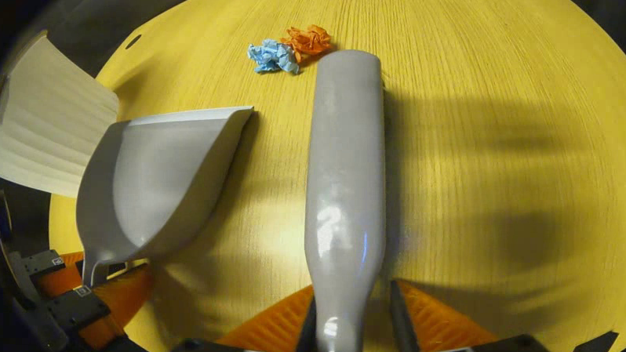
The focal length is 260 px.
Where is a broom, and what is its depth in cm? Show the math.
Pixel: (345, 197)
Edges: (305, 256), (383, 256)
Apparent size = 383 - 305 = 78 px
Physical size ≈ 3.5 cm
Depth = focal length · physical size / apparent size = 260 · 3.5 / 78 = 11.7 cm
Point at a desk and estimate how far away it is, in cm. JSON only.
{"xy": [519, 134], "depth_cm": 15.2}
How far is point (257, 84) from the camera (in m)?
0.187
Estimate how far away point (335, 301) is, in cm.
10.4
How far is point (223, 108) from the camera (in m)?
0.188
